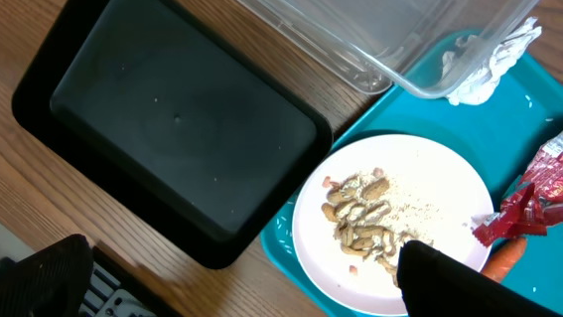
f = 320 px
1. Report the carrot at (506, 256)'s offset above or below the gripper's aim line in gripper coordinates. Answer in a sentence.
The up/down move of the end effector in its own frame that lines it up with the carrot at (506, 256) is 16.4 centimeters down.
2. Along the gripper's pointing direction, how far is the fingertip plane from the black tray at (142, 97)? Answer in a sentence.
The axial distance from the jaws to the black tray at (142, 97) is 24.8 centimeters.
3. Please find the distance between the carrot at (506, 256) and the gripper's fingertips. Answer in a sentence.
The gap from the gripper tips to the carrot at (506, 256) is around 33.7 centimeters.
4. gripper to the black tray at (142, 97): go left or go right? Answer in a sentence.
The black tray at (142, 97) is positioned to the gripper's left.
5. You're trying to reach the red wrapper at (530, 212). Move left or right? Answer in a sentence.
Measured against the claw, the red wrapper at (530, 212) lies right.
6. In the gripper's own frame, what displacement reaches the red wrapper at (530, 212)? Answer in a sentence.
Using the gripper's own axes, the move from the fingertips to the red wrapper at (530, 212) is 25.9 centimeters right, 11.6 centimeters down and 16.2 centimeters forward.
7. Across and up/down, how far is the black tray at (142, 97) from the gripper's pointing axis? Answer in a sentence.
The in-plane displacement from the gripper axis to the black tray at (142, 97) amounts to 10.8 centimeters left and 3.7 centimeters down.
